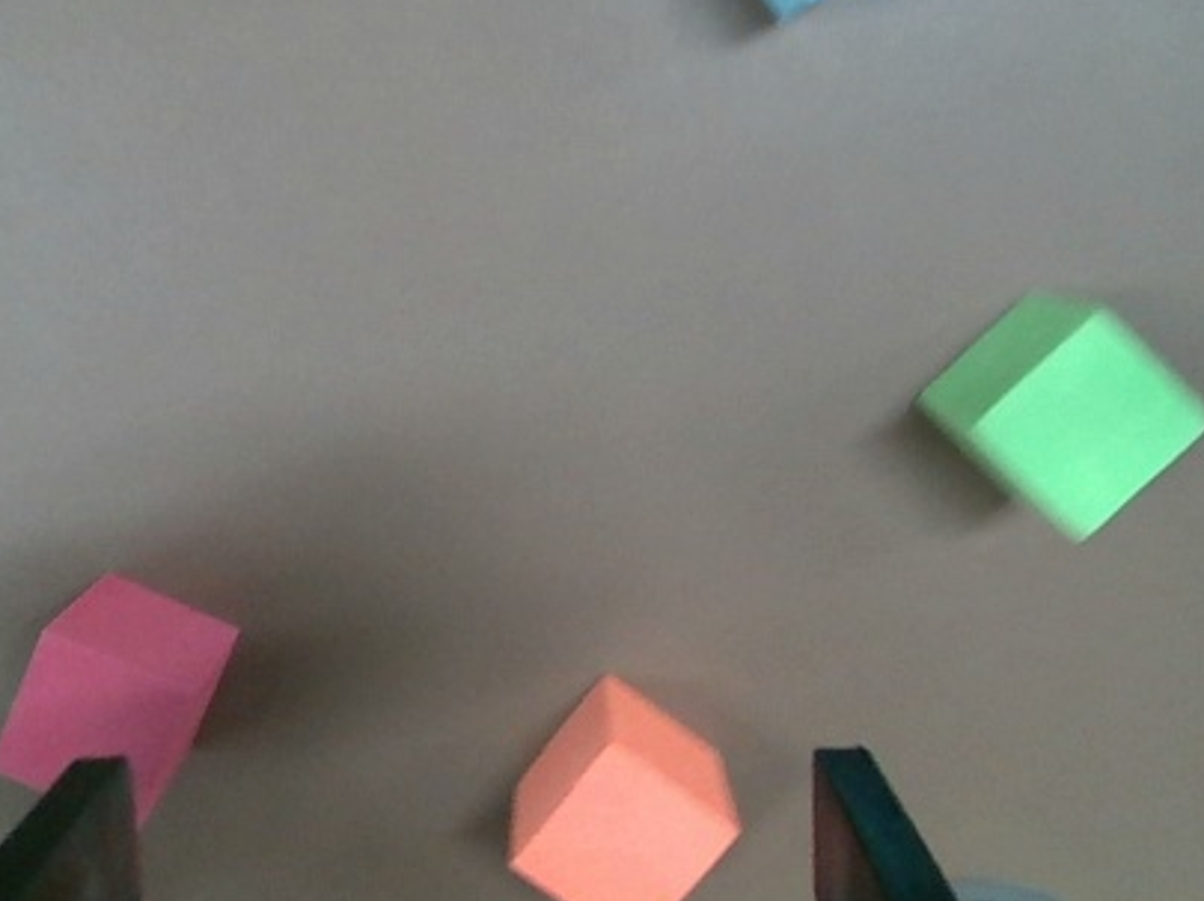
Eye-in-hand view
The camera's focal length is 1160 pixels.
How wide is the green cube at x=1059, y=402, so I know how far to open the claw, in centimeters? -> It measures about 7.7 centimeters.
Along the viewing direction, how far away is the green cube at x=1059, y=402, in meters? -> Close to 0.393 meters.
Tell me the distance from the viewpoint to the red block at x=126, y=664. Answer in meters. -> It's 0.407 meters away.
